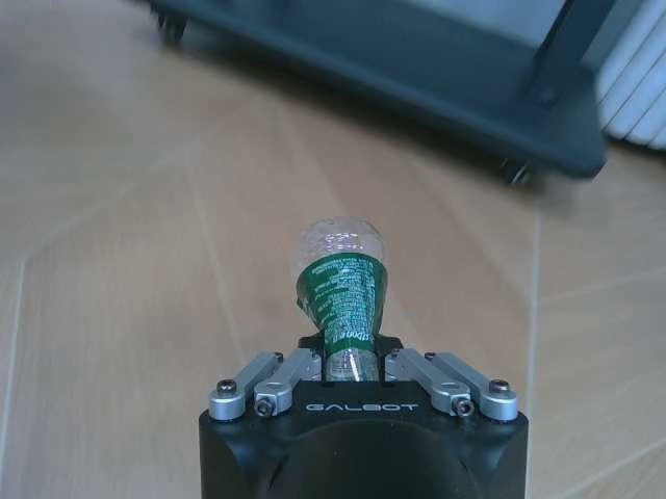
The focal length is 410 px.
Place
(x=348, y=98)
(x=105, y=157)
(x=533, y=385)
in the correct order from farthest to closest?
(x=348, y=98) > (x=105, y=157) > (x=533, y=385)

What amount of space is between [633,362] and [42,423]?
0.468 m

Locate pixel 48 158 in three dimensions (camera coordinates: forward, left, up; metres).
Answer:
(0.398, 0.275, 0.093)

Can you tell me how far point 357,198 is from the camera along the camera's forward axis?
45.4 cm

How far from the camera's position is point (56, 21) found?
24.03 inches

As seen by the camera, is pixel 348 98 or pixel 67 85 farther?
pixel 348 98

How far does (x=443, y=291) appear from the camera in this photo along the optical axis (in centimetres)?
38.1

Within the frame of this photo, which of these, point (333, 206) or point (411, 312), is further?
point (333, 206)

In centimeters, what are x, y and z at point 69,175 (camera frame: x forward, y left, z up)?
(38.8, 24.8, 7.5)

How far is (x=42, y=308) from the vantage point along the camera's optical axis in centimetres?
28.8

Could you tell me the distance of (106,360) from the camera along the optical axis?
0.893 feet

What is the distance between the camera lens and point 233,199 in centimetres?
41.2

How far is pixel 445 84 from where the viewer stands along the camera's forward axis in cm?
51.8

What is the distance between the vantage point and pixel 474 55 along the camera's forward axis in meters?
0.628

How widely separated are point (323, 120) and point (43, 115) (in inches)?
13.04

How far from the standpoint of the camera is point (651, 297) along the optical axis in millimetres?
439

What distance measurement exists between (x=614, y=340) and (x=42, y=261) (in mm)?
507

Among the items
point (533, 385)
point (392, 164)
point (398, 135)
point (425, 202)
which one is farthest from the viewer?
point (398, 135)

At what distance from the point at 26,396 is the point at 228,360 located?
122 mm

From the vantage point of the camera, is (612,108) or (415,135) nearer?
(415,135)

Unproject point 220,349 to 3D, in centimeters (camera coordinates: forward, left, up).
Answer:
(29.4, 7.7, -7.1)

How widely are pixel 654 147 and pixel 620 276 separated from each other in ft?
1.242

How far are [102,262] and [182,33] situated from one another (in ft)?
1.595
